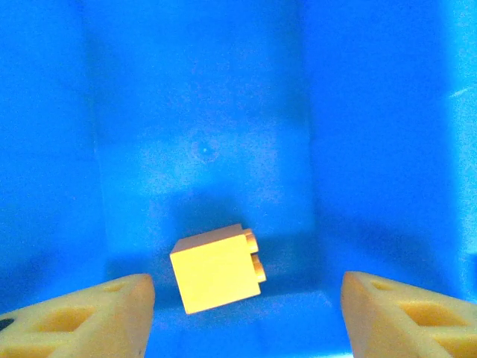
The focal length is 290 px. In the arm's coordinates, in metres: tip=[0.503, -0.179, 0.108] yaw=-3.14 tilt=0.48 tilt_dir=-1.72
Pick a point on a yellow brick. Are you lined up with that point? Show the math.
Yellow brick: at (218, 271)
Spot straight below the gripper: (237, 253)
Error right in the image ≈ -0.009 m
Error up in the image ≈ -0.009 m
Image right, in the arm's axes = (cos(yaw), sin(yaw)) = (cos(-3.14), sin(-3.14)) = (-1.000, -0.002)
Image up, in the arm's axes = (-sin(yaw), cos(yaw)) = (0.002, -1.000)
Move = error right * image right + error up * image up = -0.009 * (-1.000, -0.002) + (-0.009) * (0.002, -1.000) = (0.009, 0.009) m
Goal = tip + move = (0.503, -0.179) + (0.009, 0.009) = (0.512, -0.170) m
Distance to move = sqrt(0.009^2 + 0.009^2) = 0.013 m
Lined up (within 0.02 m)? 0.013 < 0.02, so yes
